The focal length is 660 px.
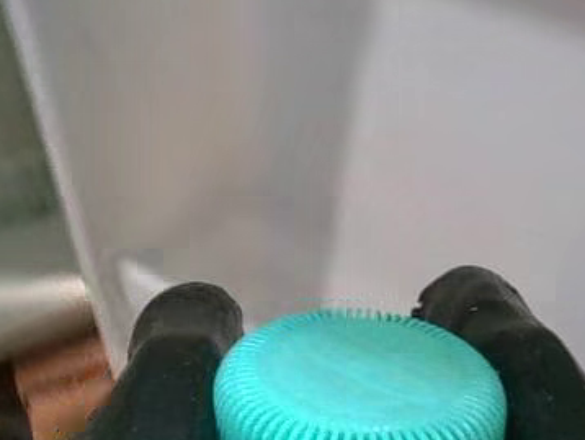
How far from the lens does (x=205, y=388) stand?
0.227 ft

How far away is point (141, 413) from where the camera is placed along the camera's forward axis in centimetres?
6.4

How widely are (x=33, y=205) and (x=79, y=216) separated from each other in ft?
0.879

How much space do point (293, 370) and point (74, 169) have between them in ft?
0.602

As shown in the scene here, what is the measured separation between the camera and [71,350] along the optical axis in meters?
0.467

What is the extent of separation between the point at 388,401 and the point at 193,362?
0.074 feet

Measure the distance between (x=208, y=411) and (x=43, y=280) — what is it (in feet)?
1.356

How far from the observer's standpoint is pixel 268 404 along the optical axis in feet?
0.207

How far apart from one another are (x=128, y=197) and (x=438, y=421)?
0.207m

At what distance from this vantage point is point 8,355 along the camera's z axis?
0.461 meters

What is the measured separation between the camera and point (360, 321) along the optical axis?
7.9cm

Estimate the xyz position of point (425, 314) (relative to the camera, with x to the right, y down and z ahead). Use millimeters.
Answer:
(20, 14, 97)

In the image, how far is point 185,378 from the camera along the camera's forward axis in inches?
2.74

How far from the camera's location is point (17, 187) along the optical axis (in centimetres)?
48.2

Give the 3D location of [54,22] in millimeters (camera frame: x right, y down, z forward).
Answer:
(-69, -57, 195)

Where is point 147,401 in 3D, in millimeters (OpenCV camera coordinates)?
(-15, 19, 66)

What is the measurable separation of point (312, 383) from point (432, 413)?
1.2 cm

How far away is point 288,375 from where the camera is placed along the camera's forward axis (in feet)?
0.222
